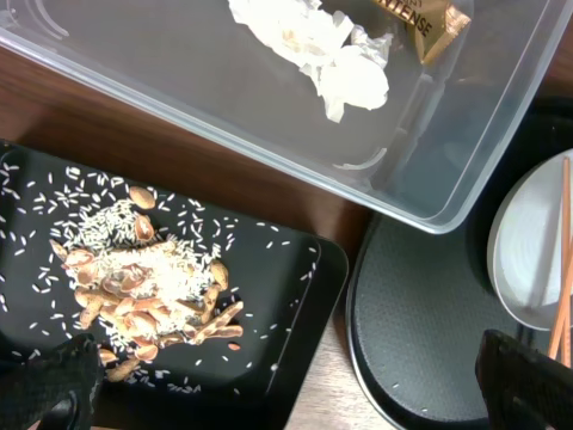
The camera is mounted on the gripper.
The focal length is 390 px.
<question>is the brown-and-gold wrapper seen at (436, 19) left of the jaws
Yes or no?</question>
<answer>no</answer>
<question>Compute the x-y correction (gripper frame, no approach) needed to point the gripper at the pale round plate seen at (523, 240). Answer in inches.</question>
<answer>Go 8.9 in right and 4.6 in down.</answer>
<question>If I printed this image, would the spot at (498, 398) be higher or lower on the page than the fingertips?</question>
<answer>The spot at (498, 398) is lower in the image.</answer>
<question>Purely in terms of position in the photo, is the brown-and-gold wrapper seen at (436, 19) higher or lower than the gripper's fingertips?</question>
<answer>In the photo, the brown-and-gold wrapper seen at (436, 19) appears higher than the gripper's fingertips.</answer>
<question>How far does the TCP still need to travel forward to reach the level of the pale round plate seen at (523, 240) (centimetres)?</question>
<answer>Around 25.8 cm forward.</answer>
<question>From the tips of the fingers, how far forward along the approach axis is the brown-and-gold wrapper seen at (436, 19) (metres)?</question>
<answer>0.244 m along the approach axis.</answer>
